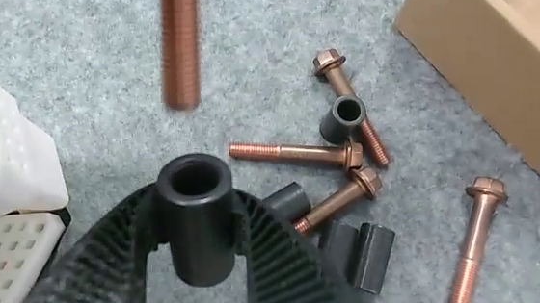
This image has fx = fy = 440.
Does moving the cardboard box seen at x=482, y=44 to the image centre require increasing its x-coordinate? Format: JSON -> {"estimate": "no"}
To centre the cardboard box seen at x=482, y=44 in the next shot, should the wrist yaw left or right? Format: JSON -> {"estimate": "right"}
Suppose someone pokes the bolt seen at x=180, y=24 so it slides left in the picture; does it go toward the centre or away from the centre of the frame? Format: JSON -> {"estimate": "away from the centre"}
